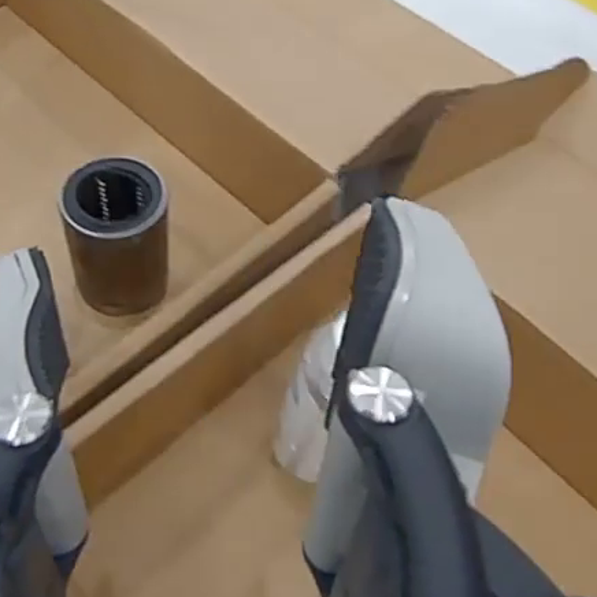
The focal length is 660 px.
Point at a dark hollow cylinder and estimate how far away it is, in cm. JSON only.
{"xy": [114, 234], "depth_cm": 30.0}
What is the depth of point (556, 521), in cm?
30.2
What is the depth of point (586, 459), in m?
0.297
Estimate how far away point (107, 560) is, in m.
0.286
